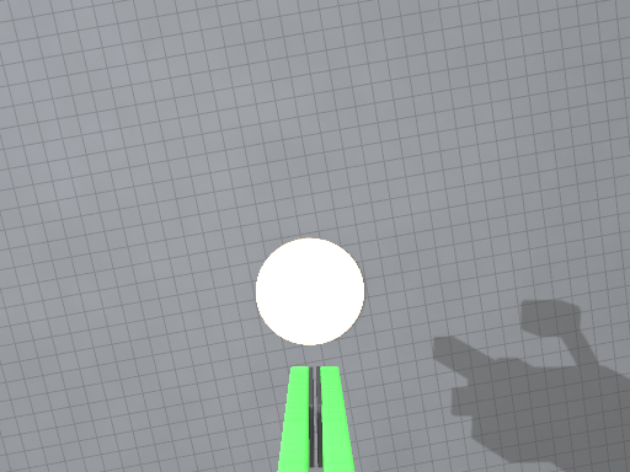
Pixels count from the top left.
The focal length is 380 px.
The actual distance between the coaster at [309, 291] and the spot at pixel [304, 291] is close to 0.005 m.
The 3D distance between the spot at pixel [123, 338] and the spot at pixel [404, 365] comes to 0.265 m.
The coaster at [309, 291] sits 0.349 m from the camera.
